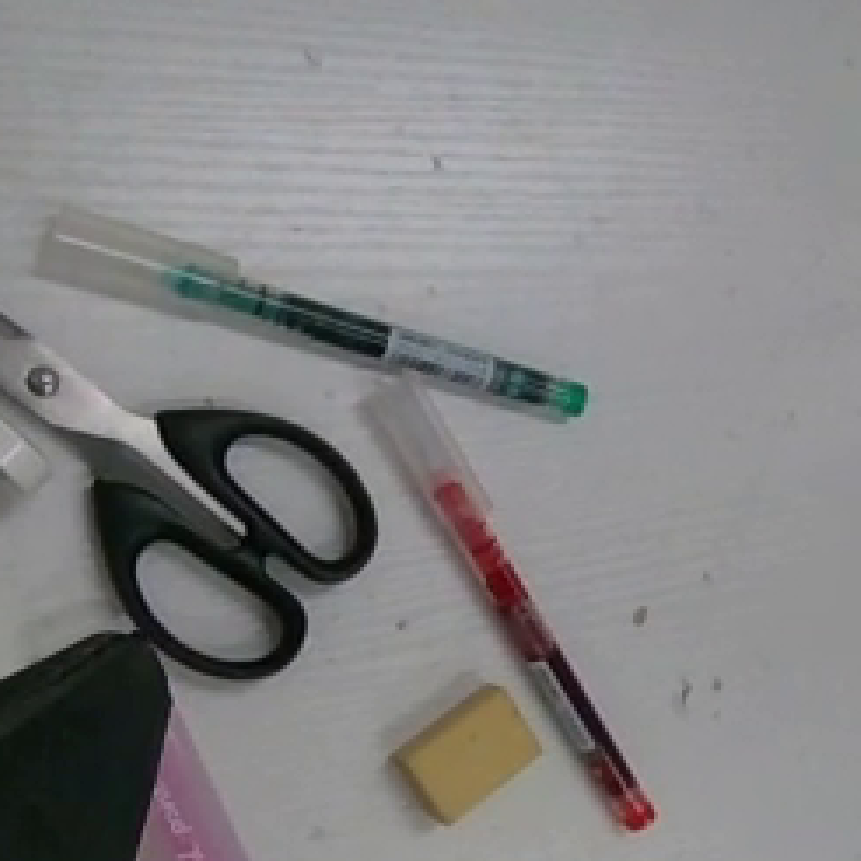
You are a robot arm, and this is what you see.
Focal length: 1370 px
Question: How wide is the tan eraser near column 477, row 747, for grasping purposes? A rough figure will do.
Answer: That'd be about 3cm.

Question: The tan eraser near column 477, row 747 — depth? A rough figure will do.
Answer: I'd estimate 35cm.

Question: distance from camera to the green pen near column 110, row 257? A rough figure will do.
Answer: I'd estimate 32cm.

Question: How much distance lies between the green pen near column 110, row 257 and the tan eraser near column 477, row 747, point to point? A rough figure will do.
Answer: Estimated: 15cm.

